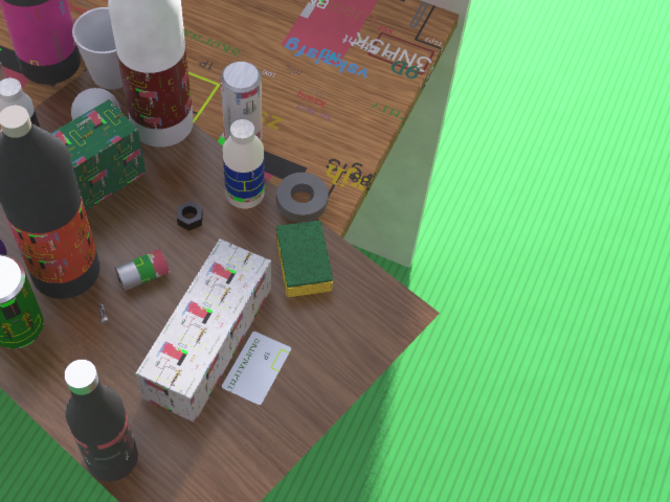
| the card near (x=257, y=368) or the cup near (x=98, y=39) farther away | The cup. |
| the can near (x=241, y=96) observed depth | 133 centimetres. |
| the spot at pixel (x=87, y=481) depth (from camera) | 197 centimetres. |
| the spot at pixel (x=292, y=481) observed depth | 199 centimetres. |
